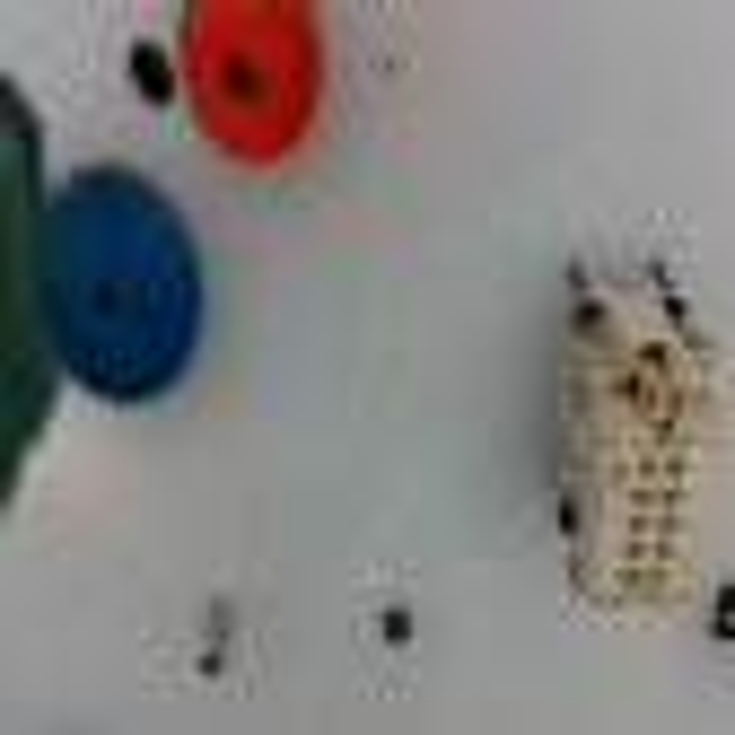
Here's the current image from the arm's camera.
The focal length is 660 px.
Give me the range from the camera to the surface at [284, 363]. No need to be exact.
27 centimeters
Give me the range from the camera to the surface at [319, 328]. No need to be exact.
26 centimeters
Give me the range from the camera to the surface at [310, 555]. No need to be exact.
30 centimeters
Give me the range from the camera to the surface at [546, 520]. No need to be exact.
27 centimeters
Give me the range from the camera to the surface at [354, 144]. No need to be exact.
23 centimeters
